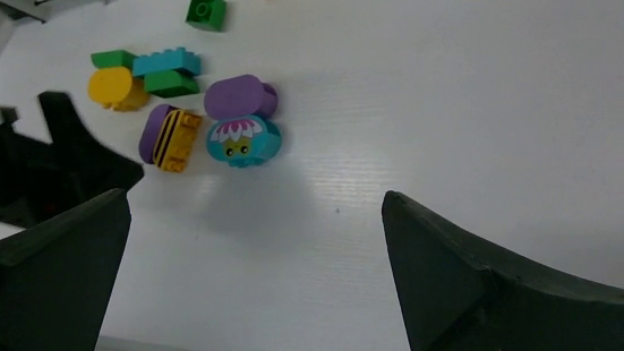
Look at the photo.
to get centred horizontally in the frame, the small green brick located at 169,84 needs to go right.
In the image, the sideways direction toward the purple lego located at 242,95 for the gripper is left.
